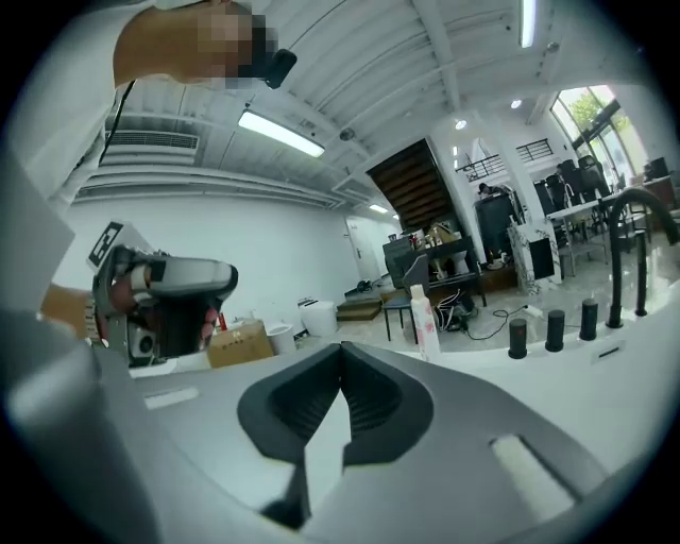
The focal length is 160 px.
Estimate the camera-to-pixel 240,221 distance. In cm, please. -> Depth: 226 centimetres.
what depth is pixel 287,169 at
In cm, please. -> Roughly 255 centimetres.
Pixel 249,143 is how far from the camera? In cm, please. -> 171 centimetres, roughly.
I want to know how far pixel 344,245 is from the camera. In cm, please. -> Depth: 410 centimetres.
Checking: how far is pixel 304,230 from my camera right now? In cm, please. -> About 321 centimetres.
